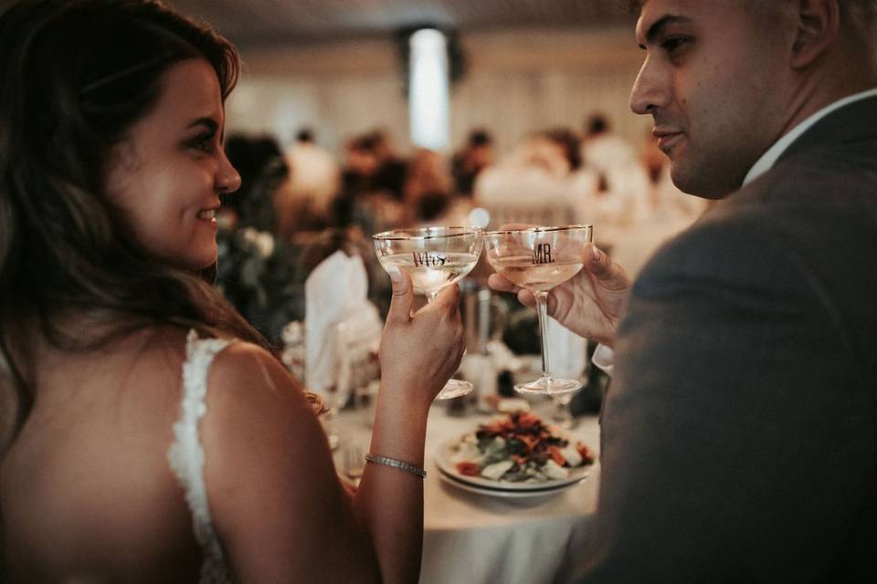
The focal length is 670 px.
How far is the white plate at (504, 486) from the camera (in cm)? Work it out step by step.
Endpoints: (436, 475), (590, 476)
Actual size ~ 31.5 cm
Size in pixels = sqrt((590 - 436)**2 + (476 - 475)**2) = 154 px
Distance = focal length * actual size / size in pixels = 670 * 31.5 / 154 = 137.0 cm
